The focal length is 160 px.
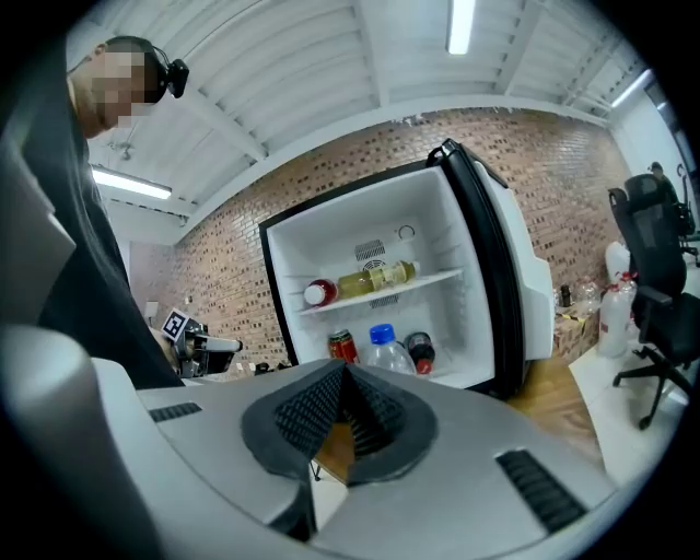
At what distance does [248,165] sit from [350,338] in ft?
8.374

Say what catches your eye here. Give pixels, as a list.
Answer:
- white ribbed ceiling [305,77]

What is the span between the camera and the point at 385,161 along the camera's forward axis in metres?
1.319

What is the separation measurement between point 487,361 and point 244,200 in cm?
251.6

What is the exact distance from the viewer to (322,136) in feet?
4.980

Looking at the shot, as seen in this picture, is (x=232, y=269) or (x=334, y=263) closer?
(x=334, y=263)

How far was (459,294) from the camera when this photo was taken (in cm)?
39.4

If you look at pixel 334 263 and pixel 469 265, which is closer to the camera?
pixel 469 265

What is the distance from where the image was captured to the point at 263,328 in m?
1.617

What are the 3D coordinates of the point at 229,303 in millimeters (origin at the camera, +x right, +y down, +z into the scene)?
(-1510, 342, 1778)

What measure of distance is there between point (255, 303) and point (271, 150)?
1.917m

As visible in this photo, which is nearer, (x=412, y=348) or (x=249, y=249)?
(x=412, y=348)

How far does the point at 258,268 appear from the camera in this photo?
164.6cm

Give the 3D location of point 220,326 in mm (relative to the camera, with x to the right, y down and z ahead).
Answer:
(-1743, 677, 1833)

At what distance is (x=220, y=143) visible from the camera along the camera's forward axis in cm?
131.5

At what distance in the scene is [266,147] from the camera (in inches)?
65.11

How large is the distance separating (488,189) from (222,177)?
2.893 m

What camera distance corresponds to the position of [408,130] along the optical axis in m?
1.271
